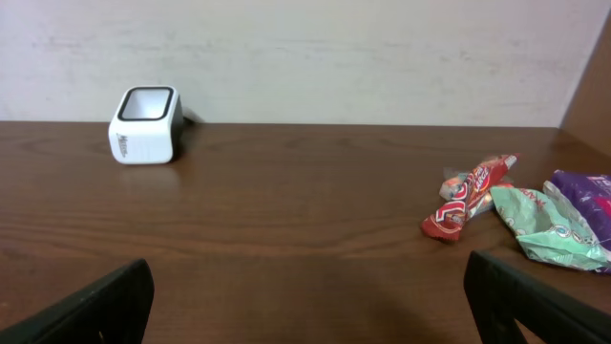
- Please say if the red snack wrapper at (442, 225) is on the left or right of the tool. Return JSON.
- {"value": "right"}
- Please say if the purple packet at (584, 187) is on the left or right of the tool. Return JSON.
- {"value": "right"}
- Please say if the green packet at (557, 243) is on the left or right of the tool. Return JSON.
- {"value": "right"}
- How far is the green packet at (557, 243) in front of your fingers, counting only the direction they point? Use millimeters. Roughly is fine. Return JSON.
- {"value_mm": 172}
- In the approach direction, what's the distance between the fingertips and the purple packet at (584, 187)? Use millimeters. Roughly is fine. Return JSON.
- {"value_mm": 245}
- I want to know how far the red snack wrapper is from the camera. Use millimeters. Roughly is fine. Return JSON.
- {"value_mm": 335}
